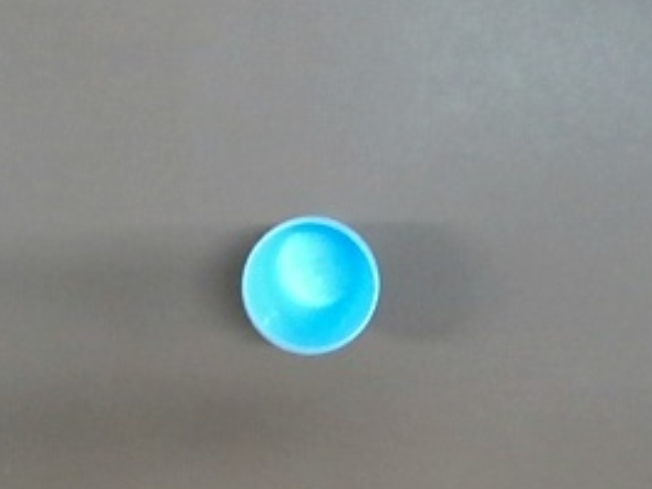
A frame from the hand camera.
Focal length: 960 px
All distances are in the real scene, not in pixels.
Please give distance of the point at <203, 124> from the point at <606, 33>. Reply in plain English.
About 25.4 cm, straight-line.
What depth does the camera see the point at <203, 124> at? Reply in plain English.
Roughly 61.2 cm from the viewpoint.
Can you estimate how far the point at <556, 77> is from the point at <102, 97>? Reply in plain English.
Estimated: 28.4 cm.
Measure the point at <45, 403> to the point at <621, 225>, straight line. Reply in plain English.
My estimate is 39.5 cm.
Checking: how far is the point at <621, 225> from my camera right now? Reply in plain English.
I'd say 60.3 cm.
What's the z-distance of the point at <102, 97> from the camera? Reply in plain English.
Around 61.4 cm.
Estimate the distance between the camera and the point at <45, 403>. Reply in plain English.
Around 64.1 cm.
